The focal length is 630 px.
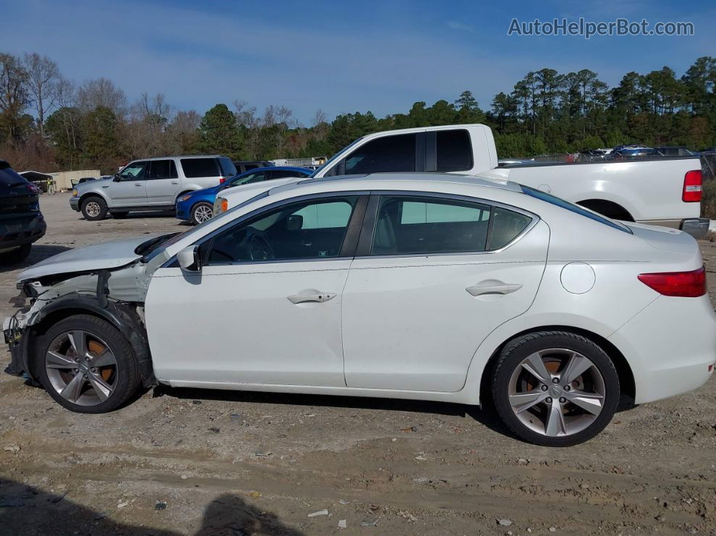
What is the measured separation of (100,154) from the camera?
72195 mm

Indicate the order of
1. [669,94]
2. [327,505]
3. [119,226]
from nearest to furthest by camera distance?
[327,505] → [119,226] → [669,94]

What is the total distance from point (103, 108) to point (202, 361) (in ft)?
262

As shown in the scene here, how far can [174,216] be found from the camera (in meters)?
20.1

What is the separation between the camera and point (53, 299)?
4517 mm

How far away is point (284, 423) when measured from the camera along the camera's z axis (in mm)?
4436

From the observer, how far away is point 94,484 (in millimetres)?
3678

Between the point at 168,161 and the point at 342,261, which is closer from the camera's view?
the point at 342,261

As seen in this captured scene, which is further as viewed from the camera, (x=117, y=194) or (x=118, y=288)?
(x=117, y=194)

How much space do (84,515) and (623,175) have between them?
7.02 m

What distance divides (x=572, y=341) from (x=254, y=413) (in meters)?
2.28

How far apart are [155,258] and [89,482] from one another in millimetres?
1530

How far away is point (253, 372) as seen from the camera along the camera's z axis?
13.8ft

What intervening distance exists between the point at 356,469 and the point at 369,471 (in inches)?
3.0

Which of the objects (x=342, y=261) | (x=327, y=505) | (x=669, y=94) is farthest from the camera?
(x=669, y=94)

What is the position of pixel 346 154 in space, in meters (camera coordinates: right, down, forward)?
(-0.16, -1.53, 8.48)

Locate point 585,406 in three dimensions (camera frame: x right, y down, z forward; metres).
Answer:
(1.39, 0.85, 3.88)

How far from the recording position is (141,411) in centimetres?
463

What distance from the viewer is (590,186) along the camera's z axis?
801cm

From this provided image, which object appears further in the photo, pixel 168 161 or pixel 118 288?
pixel 168 161

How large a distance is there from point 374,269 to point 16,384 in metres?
3.31

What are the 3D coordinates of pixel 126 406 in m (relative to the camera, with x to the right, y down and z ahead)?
(-1.73, 1.03, 4.70)

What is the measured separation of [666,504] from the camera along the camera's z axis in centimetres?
339
